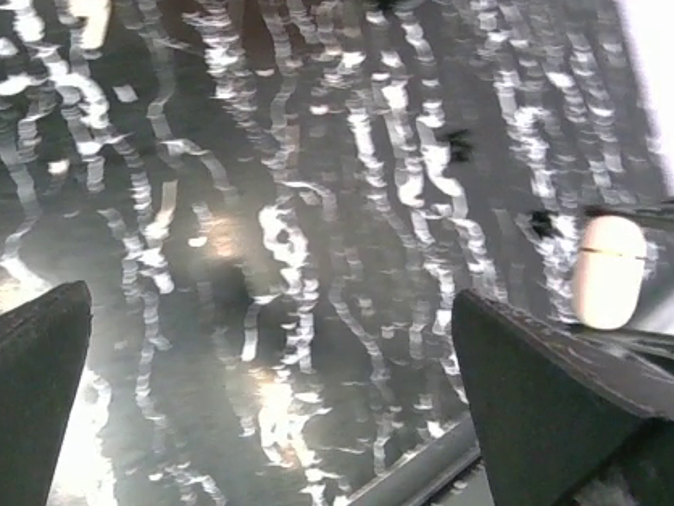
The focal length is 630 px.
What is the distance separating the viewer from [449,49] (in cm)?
54.2

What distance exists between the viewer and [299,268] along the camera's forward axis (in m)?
0.42

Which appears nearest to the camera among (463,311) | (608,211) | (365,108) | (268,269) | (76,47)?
(463,311)

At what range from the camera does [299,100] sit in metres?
0.43

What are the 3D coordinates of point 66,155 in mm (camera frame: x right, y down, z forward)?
(-145, -52, 323)

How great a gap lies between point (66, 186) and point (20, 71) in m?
0.07

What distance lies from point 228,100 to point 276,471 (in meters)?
0.23

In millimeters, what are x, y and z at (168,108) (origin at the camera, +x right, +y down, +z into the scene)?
(-101, -86, 365)

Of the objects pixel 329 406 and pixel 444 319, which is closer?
pixel 329 406

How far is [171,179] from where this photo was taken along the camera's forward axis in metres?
0.36

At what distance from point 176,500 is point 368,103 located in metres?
0.30

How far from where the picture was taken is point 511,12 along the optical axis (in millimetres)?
609

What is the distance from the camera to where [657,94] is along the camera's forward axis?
79.4 cm

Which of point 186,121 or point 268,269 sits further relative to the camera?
point 268,269

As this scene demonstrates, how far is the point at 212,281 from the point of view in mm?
374

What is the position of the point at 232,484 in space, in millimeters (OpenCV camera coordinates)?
(-62, 136, 373)

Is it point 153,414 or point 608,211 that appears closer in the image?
point 608,211

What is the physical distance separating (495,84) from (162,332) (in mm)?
389

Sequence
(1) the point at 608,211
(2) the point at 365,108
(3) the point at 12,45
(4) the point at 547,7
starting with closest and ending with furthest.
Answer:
(1) the point at 608,211
(3) the point at 12,45
(2) the point at 365,108
(4) the point at 547,7

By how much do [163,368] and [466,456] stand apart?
0.27 m

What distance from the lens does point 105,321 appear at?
13.01 inches

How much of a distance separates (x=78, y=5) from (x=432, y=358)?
347 mm

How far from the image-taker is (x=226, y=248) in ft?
1.26
